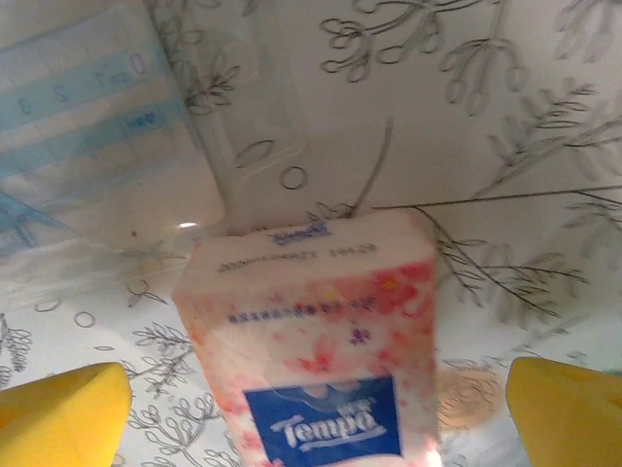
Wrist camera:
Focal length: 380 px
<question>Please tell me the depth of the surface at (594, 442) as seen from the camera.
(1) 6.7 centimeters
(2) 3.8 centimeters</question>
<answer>1</answer>
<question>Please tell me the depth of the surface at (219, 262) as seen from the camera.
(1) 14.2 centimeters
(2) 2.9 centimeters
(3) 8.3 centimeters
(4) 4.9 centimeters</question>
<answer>3</answer>
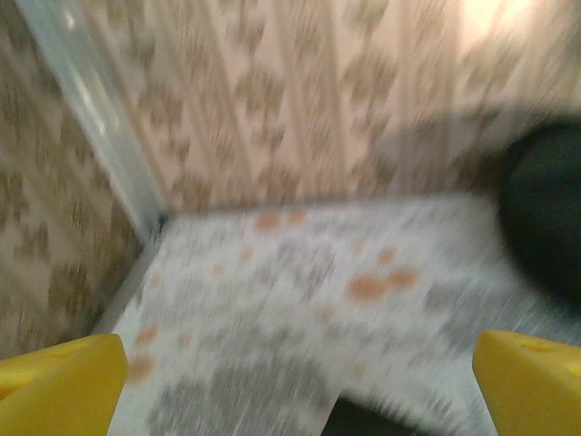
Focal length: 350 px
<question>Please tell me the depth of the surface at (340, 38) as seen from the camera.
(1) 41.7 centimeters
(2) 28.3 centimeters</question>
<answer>1</answer>
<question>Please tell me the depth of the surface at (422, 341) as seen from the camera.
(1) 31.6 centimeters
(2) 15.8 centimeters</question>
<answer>1</answer>
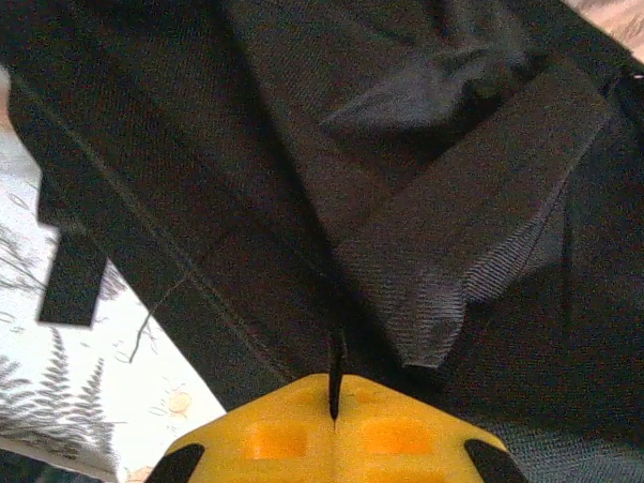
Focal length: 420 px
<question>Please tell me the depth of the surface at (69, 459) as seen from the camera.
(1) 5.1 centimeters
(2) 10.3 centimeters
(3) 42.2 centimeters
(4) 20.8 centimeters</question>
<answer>4</answer>
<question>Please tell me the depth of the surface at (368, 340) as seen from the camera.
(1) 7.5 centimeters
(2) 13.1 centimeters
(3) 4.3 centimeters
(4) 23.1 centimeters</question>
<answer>2</answer>
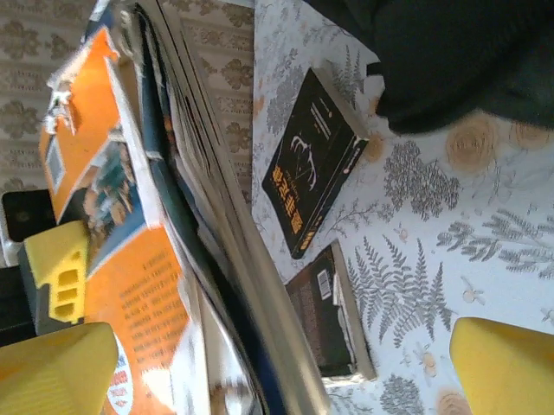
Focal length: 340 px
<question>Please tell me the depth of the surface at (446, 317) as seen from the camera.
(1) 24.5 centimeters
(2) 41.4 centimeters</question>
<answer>1</answer>
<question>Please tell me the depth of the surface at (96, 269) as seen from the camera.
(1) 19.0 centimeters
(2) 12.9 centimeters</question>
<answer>1</answer>
